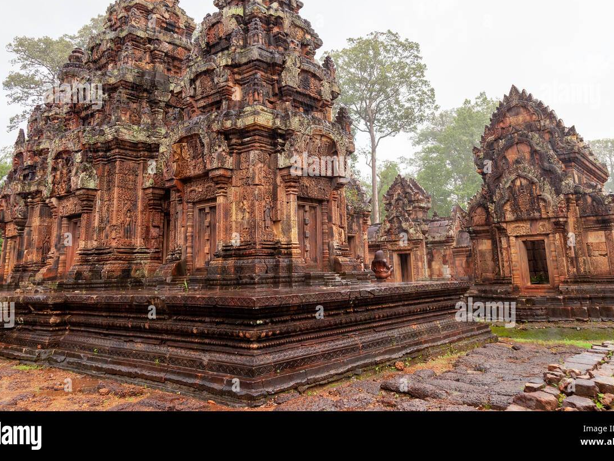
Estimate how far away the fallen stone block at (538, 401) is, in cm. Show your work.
Opposite edges: (513, 399), (558, 402)
Real size ≈ 37.7 cm
Size in the image = √((558 − 513)² + (402 − 399)²) = 45 px
Focal length ≈ 440 px
Distance = focal length × real size / size in the image = 440 × 37.7 / 45 = 368.6 cm
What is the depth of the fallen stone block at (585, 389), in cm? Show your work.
Opposite edges: (574, 388), (598, 388)
Real size ≈ 21.9 cm
Size in the image = 598 − 574 = 24 px
Distance = focal length × real size / size in the image = 440 × 21.9 / 24 = 401.5 cm
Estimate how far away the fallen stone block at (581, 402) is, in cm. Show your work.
Opposite edges: (562, 401), (596, 407)
Real size ≈ 29.2 cm
Size in the image = √((596 − 562)² + (407 − 401)²) = 35 px
Distance = focal length × real size / size in the image = 440 × 29.2 / 35 = 367.1 cm
